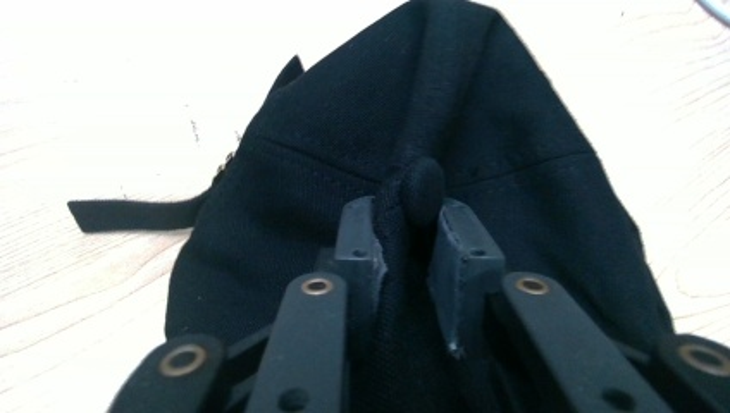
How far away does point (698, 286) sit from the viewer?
0.161m

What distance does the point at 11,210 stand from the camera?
18.4cm

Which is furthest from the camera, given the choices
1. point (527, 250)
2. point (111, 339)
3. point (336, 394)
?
point (111, 339)

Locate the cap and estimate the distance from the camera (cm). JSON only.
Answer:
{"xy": [448, 112], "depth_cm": 11.4}

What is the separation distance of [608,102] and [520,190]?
0.414ft

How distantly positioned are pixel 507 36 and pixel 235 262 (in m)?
0.125

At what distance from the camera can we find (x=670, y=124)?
0.650 ft

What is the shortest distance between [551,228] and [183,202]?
0.157 metres

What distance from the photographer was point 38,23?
0.245m

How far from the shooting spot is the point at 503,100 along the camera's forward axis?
0.417 feet

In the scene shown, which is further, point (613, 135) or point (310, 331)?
point (613, 135)

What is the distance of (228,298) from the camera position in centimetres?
12.7

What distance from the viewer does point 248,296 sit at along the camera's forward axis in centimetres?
12.6

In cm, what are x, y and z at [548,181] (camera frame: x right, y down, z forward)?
(5.8, -0.8, 11.8)

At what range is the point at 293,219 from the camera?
125 mm

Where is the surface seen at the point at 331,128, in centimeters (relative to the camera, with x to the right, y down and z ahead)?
(-1.1, -2.6, 12.1)

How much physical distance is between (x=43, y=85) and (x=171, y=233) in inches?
5.43

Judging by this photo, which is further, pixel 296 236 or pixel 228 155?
pixel 228 155
